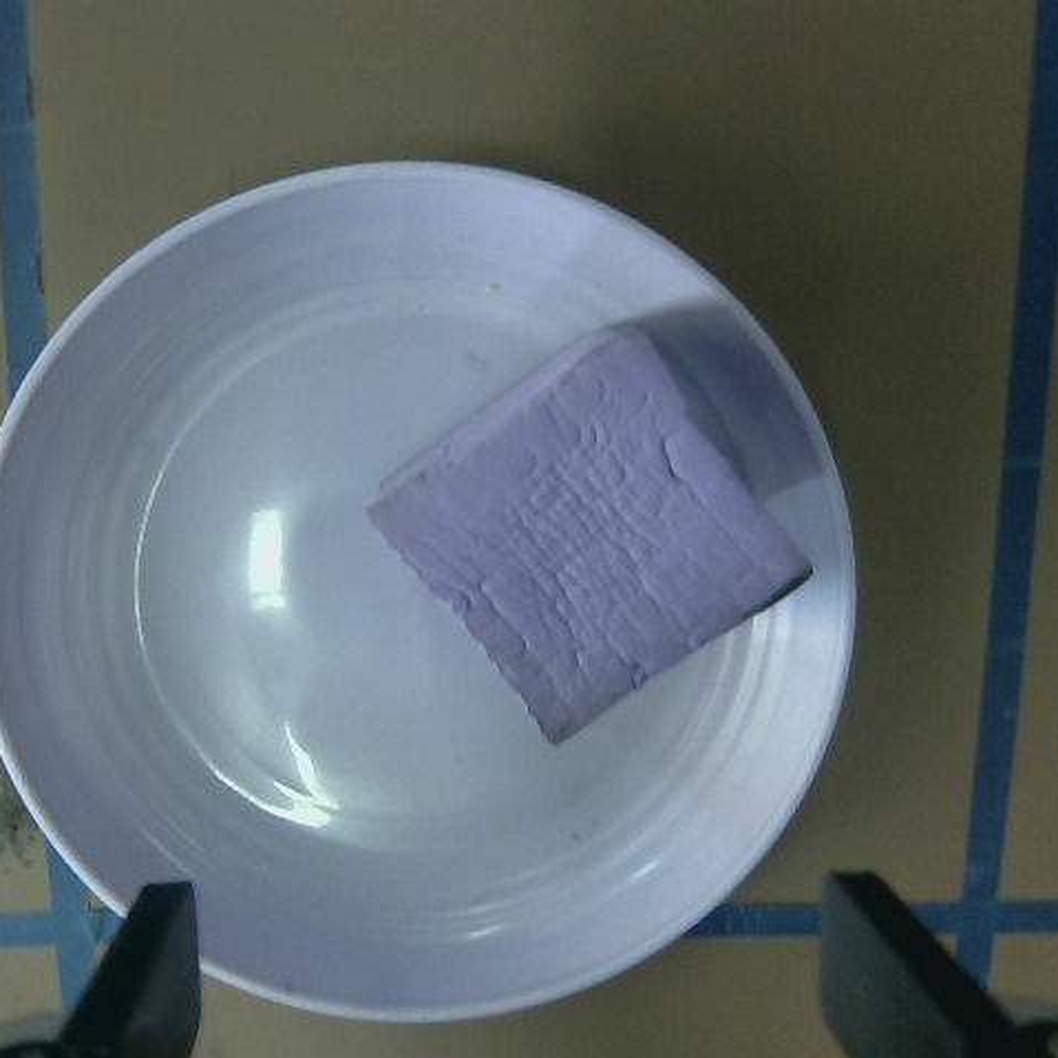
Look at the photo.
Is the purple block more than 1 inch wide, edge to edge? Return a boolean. true
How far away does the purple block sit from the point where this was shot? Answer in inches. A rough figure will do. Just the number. 7
